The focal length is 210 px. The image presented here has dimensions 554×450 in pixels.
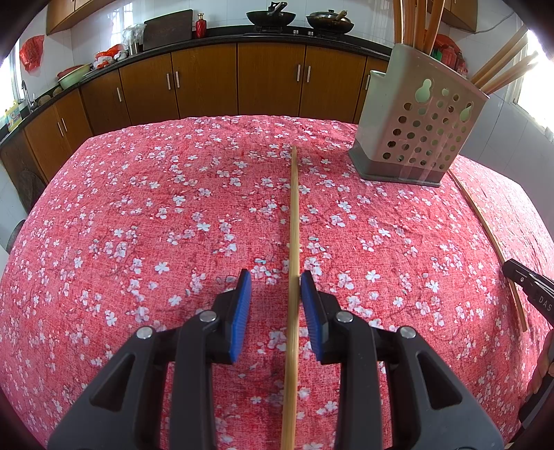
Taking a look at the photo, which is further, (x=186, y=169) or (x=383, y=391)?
(x=186, y=169)

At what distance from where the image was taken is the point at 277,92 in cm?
107.8

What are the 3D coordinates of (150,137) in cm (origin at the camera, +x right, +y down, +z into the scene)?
(-17.6, -12.4, 24.1)

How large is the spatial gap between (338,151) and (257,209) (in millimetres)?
134

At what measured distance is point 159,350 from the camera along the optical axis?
0.06m

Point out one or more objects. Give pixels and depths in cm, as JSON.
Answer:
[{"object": "red flowered cloth", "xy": [173, 215], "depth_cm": 15.9}, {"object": "surface before brown kitchen cabinets", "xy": [208, 87], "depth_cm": 99.9}]

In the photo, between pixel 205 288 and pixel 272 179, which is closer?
pixel 205 288

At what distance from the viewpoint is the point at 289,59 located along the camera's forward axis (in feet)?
3.00

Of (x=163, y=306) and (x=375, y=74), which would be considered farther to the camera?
(x=375, y=74)

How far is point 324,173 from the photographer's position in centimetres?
20.4

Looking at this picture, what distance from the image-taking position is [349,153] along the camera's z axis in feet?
0.75

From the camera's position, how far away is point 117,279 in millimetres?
118

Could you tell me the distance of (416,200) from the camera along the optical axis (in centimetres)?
19.2

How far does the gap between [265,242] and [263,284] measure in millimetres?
32

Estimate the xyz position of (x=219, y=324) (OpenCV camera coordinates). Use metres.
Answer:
(-0.022, 0.038, 0.074)

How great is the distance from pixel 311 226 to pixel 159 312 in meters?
0.12

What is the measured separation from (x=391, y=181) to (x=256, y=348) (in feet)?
0.68

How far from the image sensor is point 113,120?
1013 mm
